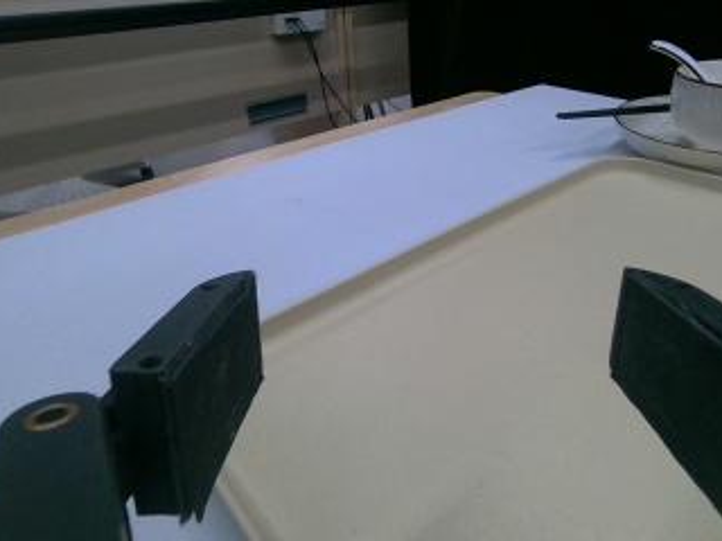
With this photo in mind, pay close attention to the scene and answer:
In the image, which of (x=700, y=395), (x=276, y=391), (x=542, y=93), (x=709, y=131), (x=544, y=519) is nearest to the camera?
(x=700, y=395)

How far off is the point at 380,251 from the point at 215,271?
0.333 ft

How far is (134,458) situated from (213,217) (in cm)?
31.3

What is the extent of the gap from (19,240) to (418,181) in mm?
297

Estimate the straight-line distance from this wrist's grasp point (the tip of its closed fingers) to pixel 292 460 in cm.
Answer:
10.2

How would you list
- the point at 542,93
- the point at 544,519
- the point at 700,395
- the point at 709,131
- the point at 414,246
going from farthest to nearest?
1. the point at 542,93
2. the point at 709,131
3. the point at 414,246
4. the point at 544,519
5. the point at 700,395

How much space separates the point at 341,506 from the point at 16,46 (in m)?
1.344

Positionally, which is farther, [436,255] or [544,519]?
[436,255]

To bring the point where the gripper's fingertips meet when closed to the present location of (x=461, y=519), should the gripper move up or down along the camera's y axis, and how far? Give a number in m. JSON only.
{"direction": "down", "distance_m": 0.074}

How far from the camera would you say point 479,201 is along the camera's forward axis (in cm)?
36.2

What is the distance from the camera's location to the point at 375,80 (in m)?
1.661

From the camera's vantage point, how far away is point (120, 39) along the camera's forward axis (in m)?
1.211

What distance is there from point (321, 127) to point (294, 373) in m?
1.508

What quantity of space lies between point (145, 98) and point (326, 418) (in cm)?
134.1

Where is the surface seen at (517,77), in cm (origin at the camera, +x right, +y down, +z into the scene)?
(36.2, -44.5, 111.1)

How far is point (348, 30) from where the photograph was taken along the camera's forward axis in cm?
152.3

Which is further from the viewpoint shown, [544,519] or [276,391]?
[276,391]

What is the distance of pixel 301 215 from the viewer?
360 millimetres

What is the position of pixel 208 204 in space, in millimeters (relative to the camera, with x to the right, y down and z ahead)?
(-118, -52, 387)

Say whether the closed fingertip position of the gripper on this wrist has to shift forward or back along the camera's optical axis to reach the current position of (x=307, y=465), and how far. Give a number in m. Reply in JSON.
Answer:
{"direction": "forward", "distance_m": 0.068}

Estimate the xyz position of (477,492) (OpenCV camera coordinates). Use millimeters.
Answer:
(40, 76, 166)

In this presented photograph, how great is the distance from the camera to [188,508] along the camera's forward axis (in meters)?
0.072

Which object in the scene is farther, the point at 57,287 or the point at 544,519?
the point at 57,287

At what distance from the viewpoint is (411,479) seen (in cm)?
17.2

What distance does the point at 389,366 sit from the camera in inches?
8.69

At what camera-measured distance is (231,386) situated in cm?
8.7

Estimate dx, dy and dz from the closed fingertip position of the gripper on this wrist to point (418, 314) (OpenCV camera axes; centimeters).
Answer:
(1.5, 1.5, 13.7)
